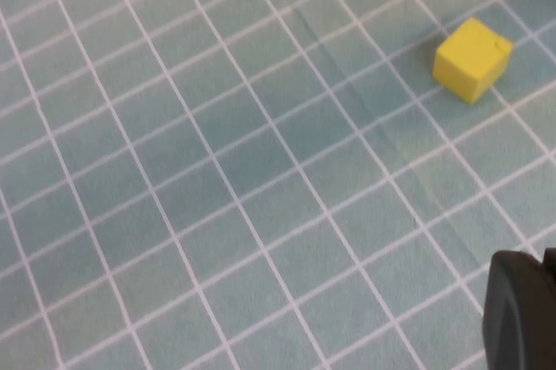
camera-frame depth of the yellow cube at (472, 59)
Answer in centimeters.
38 centimeters.
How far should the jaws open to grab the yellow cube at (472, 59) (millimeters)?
About 45 millimeters.
